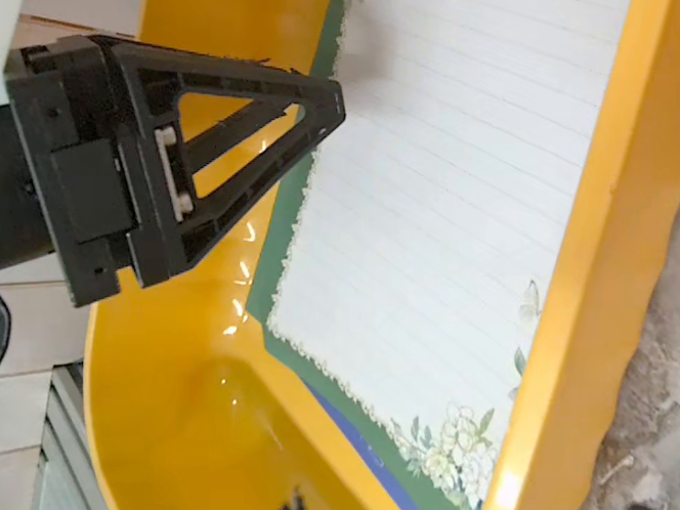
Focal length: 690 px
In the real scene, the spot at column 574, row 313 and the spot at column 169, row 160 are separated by 0.137 meters, point to point.
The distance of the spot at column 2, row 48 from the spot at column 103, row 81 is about 0.028 meters.
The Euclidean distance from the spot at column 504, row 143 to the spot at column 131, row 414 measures 0.221 meters.
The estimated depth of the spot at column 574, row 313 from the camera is 0.131 meters.
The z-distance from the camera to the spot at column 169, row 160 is 0.221 meters.
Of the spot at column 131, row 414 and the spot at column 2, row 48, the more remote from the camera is the spot at column 131, row 414.
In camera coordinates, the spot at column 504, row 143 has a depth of 0.230 meters.
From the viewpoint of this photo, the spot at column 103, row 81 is 0.207 meters away.
